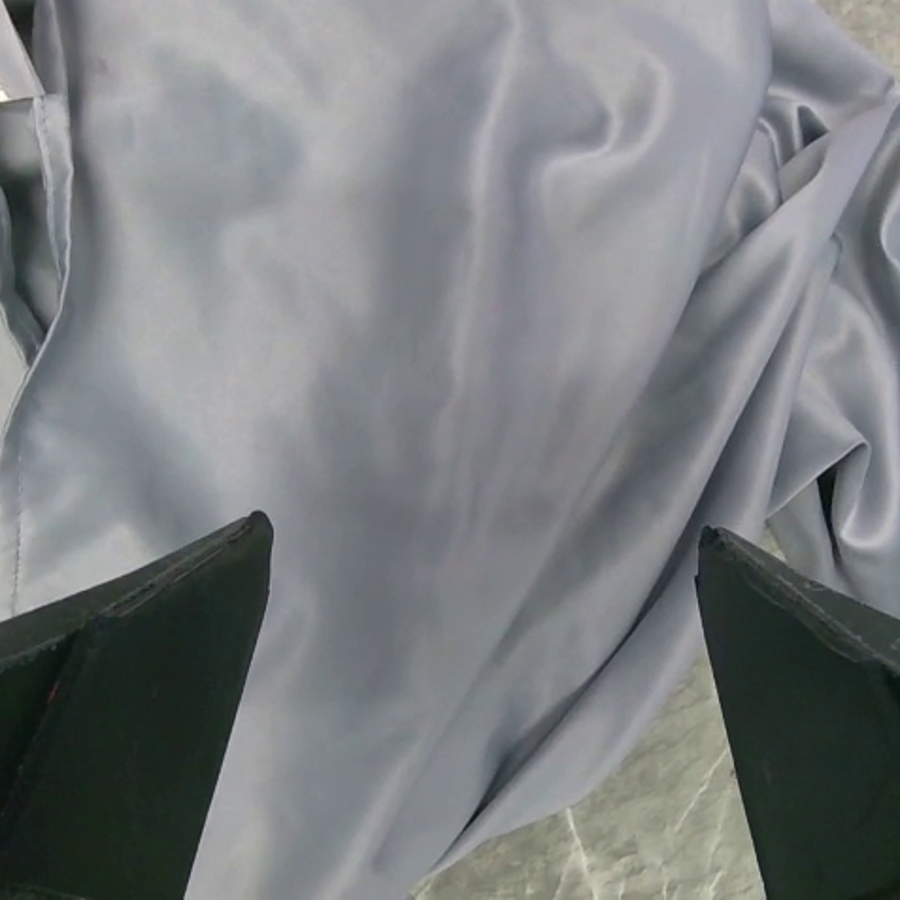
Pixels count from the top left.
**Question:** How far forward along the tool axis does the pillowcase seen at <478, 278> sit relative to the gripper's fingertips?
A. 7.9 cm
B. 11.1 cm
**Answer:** B

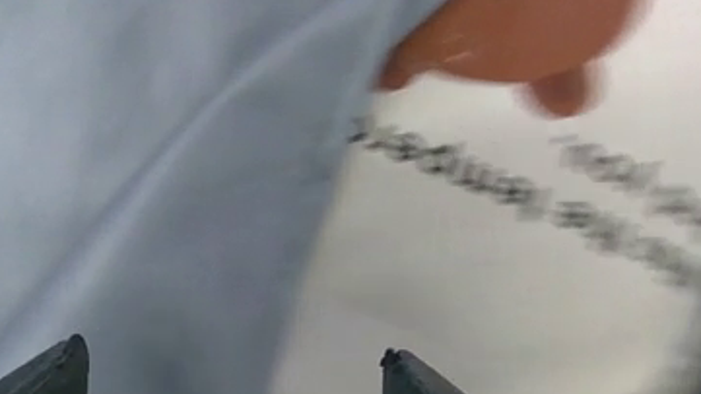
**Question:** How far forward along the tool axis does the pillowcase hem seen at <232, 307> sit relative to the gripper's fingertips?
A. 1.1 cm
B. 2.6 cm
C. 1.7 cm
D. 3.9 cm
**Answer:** D

